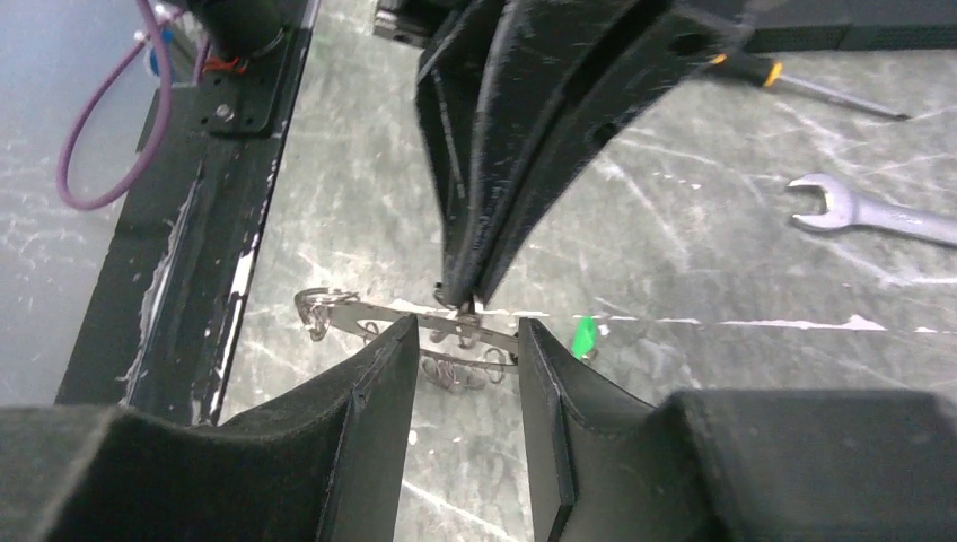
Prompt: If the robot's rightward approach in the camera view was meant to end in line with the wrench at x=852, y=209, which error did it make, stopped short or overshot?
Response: stopped short

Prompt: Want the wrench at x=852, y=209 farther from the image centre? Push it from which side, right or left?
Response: left

